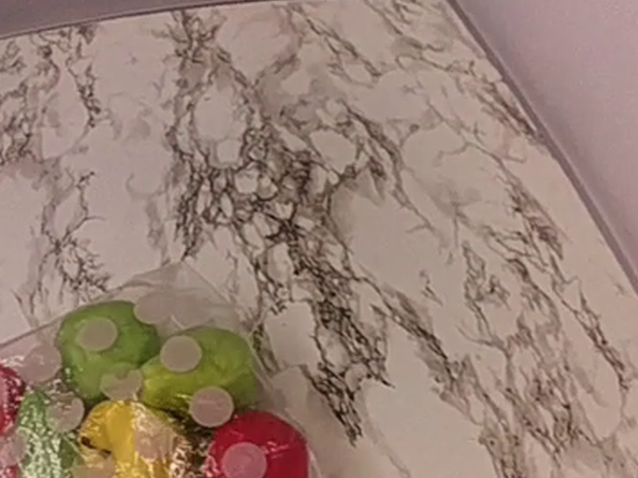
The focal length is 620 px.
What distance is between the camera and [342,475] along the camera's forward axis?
423mm

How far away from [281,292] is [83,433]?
0.21 m

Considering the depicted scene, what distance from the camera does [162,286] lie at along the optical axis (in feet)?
1.57

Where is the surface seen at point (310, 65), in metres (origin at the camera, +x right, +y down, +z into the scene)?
(-0.011, -0.195, 0.679)

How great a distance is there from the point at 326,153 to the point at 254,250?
0.441 feet

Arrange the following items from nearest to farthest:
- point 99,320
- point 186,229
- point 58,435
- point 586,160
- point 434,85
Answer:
point 58,435
point 99,320
point 186,229
point 586,160
point 434,85

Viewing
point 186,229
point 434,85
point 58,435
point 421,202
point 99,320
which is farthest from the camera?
point 434,85

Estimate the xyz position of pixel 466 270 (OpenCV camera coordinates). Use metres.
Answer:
(0.131, 0.027, 0.542)

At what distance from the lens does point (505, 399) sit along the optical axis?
0.47 metres

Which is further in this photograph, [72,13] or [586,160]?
[72,13]

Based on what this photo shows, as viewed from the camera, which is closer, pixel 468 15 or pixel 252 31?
pixel 252 31

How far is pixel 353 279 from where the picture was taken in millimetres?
521

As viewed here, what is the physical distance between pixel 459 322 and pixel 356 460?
151mm

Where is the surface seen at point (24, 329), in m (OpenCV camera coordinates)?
(-0.236, 0.069, 0.454)

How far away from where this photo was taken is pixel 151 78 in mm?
638

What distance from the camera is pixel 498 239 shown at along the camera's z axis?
56.7 centimetres

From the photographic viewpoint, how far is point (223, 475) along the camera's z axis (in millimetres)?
336

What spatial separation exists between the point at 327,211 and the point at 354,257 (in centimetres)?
5.4

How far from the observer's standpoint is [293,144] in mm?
603

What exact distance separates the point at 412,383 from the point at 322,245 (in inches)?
5.67

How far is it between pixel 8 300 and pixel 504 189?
1.559 feet

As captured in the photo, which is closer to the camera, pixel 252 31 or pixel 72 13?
pixel 252 31

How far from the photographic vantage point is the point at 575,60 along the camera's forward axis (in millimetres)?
625
